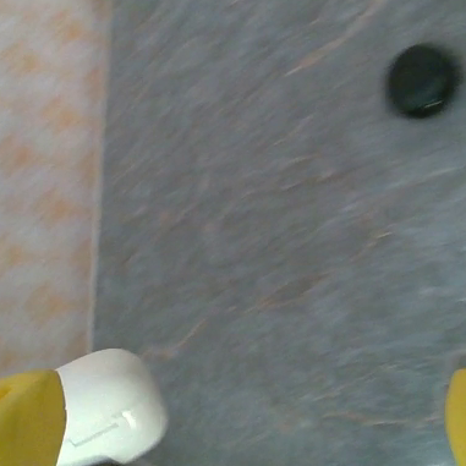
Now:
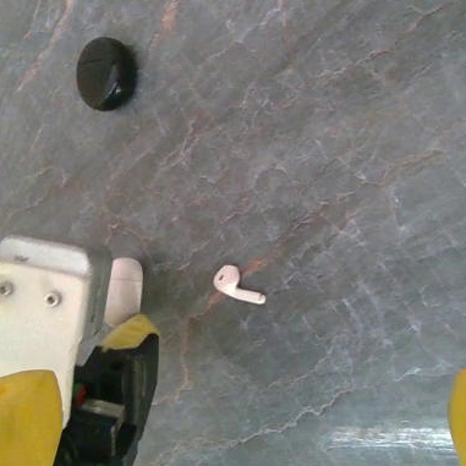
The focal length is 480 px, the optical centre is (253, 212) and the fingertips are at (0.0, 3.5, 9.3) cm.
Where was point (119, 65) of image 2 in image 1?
[442, 78]
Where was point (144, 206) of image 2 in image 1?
[430, 224]
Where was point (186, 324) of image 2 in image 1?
[454, 358]
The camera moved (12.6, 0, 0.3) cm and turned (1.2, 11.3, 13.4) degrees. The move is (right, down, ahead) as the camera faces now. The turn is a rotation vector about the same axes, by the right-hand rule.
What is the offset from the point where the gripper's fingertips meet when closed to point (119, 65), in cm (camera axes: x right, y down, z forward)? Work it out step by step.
Same point in image 1: (442, 78)
Lens distortion: small
With the camera's turn undone = (442, 78) rotated by (-1.2, -11.3, -13.4) degrees = (307, 68)
Disparity in x = 307 - 119 = 188 px
Pixels from centre = 307 - 253 = 54 px
Depth = (focal length * move right - pixels from centre * move ahead) / disparity = (480 * 12.6 - 54 * 0.3) / 188 = (6048 - 16.2) / 188 = 6031.8 / 188 = 32.1 cm
Right of the camera = (x - centre x) * depth / focal length = (119 - 253) * 32.1 / 480 = -9.0 cm
Down from the camera = (y - centre y) * depth / focal length = (65 - 212) * 32.1 / 480 = -9.8 cm
From the fingertips = (right, down, depth) - fingertips = (-9.0, -9.8, 32.1) - (0.0, 3.5, 9.3) = (-9.0, -13.3, 22.8) cm
Between the fingers? no
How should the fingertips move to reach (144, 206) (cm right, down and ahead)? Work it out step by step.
Same point in image 1: (430, 224)
Lens distortion: small
With the camera's turn undone = (430, 224) rotated by (-1.2, -11.3, -13.4) degrees = (329, 205)
Disparity in x = 329 - 144 = 185 px
Pixels from centre = 329 - 253 = 76 px
Depth = (focal length * move right - pixels from centre * move ahead) / disparity = (480 * 12.6 - 76 * 0.3) / 185 = (6048 - 22.8) / 185 = 6025.2 / 185 = 32.6 cm
Right of the camera = (x - centre x) * depth / focal length = (144 - 253) * 32.6 / 480 = -7.4 cm
Down from the camera = (y - centre y) * depth / focal length = (206 - 212) * 32.6 / 480 = -0.4 cm
From the fingertips = (right, down, depth) - fingertips = (-7.4, -0.4, 32.6) - (0.0, 3.5, 9.3) = (-7.4, -3.9, 23.3) cm
Between the fingers? no
